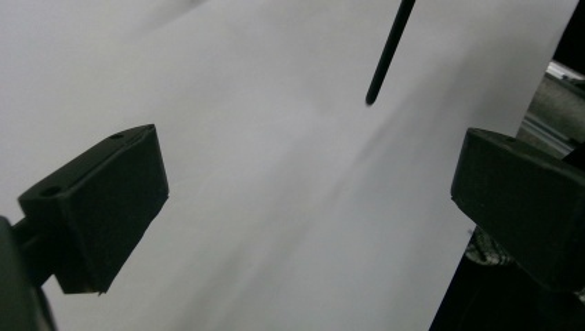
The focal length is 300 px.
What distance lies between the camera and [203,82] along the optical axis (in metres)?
0.214

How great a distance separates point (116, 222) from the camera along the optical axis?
0.229ft

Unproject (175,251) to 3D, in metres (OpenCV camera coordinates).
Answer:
(-0.062, 0.046, 0.160)

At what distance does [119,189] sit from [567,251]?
100mm

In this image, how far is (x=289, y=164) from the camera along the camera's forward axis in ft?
0.637

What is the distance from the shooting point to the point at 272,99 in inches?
8.52

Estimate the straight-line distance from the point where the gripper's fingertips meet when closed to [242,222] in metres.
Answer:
0.082

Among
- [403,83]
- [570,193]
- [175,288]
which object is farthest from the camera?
[403,83]

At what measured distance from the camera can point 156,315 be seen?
145mm

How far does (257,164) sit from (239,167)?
0.037 feet

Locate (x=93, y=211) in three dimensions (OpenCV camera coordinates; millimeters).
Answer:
(-42, 10, 62)

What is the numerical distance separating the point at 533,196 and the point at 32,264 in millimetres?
106

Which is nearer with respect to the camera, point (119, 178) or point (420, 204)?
point (119, 178)

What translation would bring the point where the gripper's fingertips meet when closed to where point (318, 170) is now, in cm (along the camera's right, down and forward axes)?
(1.2, 0.8, 8.8)

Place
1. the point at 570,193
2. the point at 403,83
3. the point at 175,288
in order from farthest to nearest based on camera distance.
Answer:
the point at 403,83 → the point at 175,288 → the point at 570,193

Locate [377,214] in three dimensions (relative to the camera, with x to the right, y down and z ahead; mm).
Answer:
(53, 31, 188)

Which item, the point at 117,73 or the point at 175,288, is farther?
the point at 117,73

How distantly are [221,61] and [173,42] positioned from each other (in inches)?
1.61

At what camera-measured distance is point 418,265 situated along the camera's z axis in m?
0.176

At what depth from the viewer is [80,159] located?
70 mm

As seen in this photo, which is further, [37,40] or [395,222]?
[37,40]

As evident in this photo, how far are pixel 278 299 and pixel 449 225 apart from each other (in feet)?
0.388

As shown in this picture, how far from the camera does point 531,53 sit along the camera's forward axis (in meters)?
0.294

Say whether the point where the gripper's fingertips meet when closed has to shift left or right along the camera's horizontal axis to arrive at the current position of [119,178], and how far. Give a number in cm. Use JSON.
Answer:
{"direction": "left", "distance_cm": 4.6}

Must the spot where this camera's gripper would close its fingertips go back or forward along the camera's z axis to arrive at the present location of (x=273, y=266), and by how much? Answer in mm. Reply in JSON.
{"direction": "forward", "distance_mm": 56}

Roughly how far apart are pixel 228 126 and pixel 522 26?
1.079 ft

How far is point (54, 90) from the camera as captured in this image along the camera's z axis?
19.4cm
